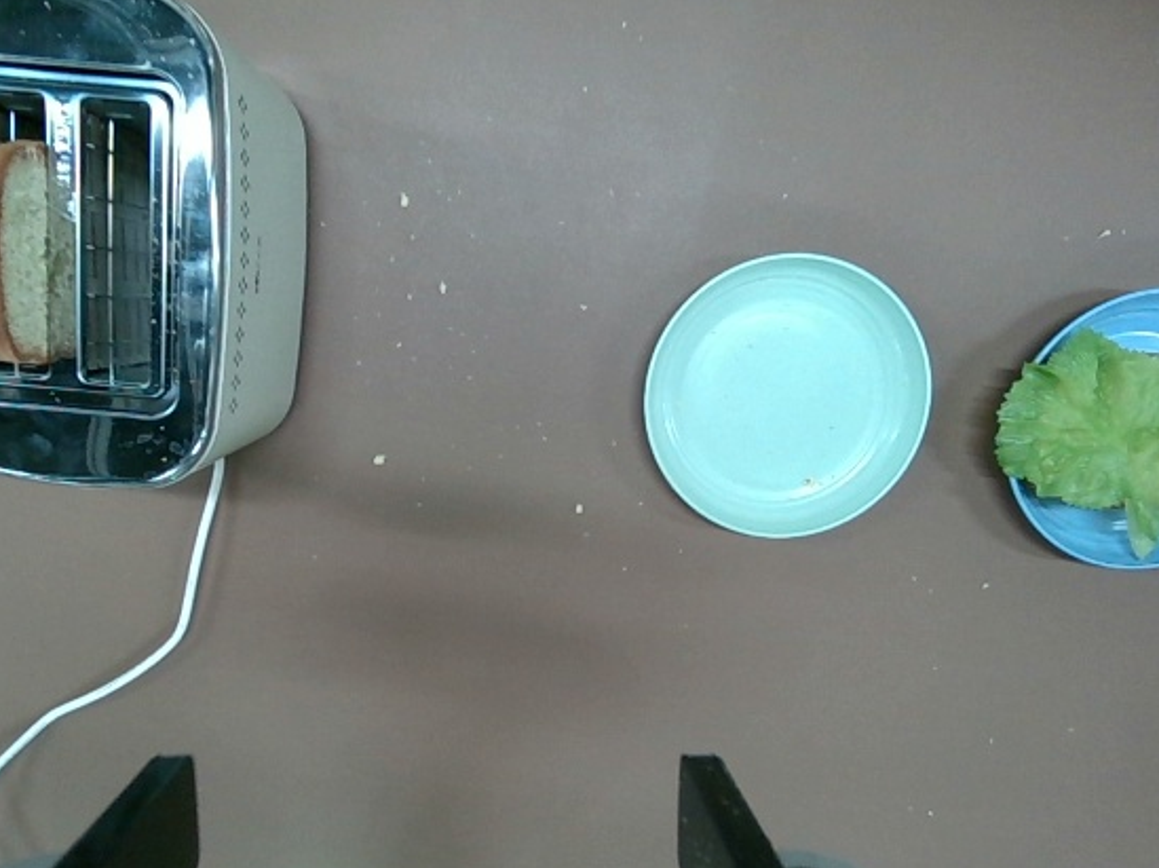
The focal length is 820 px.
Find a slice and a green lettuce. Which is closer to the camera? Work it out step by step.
Slice: pixel (13, 227), depth ≈ 36.8 cm
Green lettuce: pixel (1079, 421), depth ≈ 54.6 cm
Compare the depths: 36.8 < 54.6
Closer to the camera: slice
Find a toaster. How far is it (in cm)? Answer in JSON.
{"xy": [178, 146], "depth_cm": 39.3}
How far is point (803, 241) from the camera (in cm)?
56.7
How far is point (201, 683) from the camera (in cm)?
64.4
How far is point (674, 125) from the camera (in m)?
0.555
